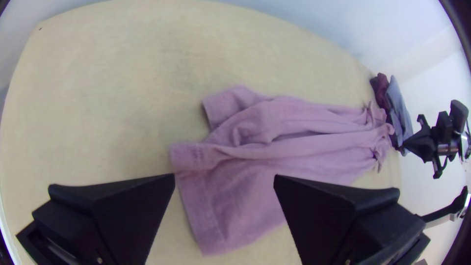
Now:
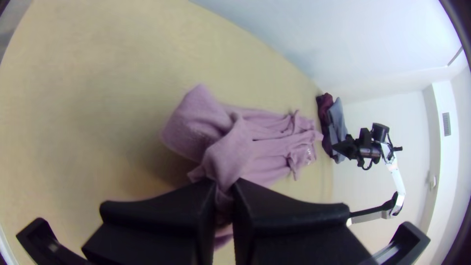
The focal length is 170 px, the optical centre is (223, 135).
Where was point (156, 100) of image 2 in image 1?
[142, 121]
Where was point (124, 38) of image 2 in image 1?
[101, 58]
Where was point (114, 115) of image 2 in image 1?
[94, 148]
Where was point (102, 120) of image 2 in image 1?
[82, 156]
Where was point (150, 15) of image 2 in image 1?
[131, 26]
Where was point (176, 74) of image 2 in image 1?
[168, 83]
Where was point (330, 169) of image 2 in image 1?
[397, 164]
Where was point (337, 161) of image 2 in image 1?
[403, 153]
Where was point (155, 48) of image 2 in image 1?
[138, 59]
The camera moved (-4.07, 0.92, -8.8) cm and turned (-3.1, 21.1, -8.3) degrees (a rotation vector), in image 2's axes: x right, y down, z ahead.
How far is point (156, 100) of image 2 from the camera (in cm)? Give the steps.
Match in image 1: (142, 121)
Lens distortion: too large to triangulate
Depth ≈ 20.2 cm
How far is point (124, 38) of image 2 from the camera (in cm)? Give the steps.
Match in image 1: (101, 58)
Lens distortion: too large to triangulate
Depth ≈ 17.1 cm
